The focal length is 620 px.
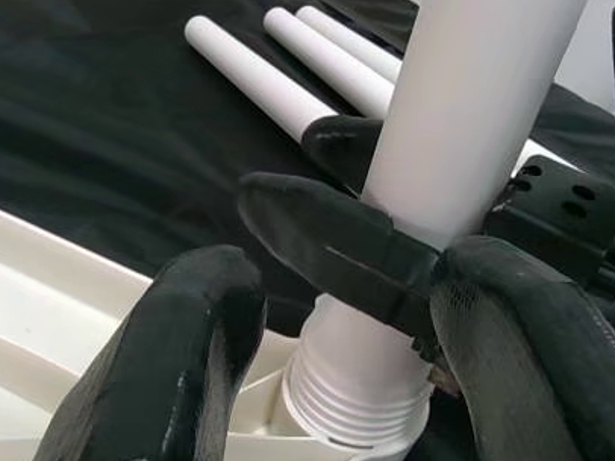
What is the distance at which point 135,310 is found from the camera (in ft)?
0.24

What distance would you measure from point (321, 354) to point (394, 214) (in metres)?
0.06

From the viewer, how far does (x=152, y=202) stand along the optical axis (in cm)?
33.1

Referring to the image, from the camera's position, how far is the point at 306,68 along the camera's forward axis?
48.5 cm

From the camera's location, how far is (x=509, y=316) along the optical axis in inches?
2.86

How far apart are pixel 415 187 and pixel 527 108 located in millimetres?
31

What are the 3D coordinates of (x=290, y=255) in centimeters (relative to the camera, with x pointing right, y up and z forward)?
(-0.4, -0.6, 14.9)

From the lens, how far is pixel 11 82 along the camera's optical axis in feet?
1.30

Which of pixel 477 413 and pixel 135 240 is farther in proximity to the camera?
pixel 135 240

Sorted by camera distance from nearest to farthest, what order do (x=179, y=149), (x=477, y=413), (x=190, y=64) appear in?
(x=477, y=413) → (x=179, y=149) → (x=190, y=64)

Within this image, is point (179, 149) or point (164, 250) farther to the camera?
point (179, 149)

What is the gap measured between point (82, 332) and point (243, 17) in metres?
0.40

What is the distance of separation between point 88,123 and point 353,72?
0.19 meters

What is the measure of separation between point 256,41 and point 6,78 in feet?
0.66

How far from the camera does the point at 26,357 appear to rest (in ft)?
0.69

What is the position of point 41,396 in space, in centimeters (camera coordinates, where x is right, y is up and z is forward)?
(-9.1, -5.7, 20.7)

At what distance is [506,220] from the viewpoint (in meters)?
0.15

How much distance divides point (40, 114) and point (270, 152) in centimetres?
14.4

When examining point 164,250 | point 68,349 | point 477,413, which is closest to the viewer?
point 477,413

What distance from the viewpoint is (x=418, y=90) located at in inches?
5.85

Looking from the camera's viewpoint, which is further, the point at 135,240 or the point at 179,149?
the point at 179,149

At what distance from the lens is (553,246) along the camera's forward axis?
0.14 m

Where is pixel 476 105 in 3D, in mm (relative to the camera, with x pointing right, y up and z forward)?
(39, 29, 142)
